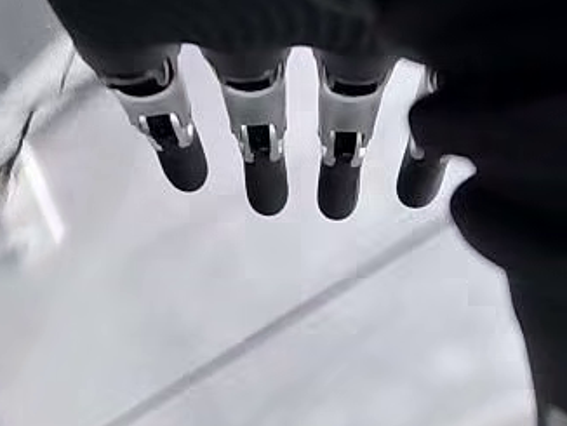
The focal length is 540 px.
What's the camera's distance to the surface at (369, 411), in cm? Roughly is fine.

53 centimeters

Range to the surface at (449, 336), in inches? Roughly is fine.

21 inches

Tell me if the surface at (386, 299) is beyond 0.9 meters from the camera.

no

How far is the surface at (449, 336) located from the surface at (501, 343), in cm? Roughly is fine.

5 centimeters

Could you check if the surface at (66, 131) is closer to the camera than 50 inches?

yes

